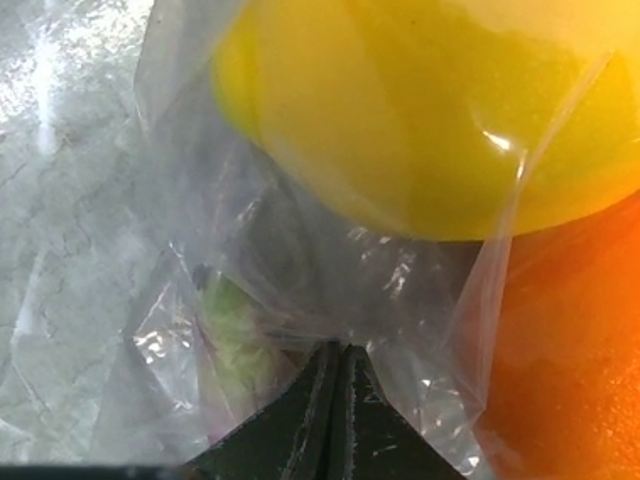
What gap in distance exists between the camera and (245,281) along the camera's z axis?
14.9 cm

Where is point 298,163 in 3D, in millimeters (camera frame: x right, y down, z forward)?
(-4, -13, 117)

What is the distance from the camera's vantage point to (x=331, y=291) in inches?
5.80

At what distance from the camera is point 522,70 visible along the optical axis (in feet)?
0.337

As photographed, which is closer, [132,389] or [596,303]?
[596,303]

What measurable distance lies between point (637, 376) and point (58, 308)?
126 mm

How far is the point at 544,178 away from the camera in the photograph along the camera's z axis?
10.9cm

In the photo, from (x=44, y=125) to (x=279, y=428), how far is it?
0.088 meters

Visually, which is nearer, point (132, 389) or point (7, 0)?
point (7, 0)

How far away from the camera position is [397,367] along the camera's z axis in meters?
0.152

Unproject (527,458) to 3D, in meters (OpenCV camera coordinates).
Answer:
(0.041, 0.044, 0.127)

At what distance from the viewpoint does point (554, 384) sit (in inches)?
4.79

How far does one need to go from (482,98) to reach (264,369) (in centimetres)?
8.2

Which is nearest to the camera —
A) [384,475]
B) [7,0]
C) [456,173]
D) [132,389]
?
[384,475]

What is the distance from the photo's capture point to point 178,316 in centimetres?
15.7

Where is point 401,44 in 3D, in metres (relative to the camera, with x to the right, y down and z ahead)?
(0.013, -0.030, 0.105)

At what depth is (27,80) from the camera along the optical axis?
0.140 meters

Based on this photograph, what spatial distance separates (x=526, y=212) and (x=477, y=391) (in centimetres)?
4.2

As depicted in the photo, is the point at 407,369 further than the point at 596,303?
Yes

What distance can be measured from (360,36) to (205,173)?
0.053 m

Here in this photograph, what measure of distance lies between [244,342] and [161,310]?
0.070 feet

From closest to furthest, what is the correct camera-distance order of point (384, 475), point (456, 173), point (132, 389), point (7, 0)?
1. point (384, 475)
2. point (456, 173)
3. point (7, 0)
4. point (132, 389)

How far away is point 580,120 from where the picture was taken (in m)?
0.105
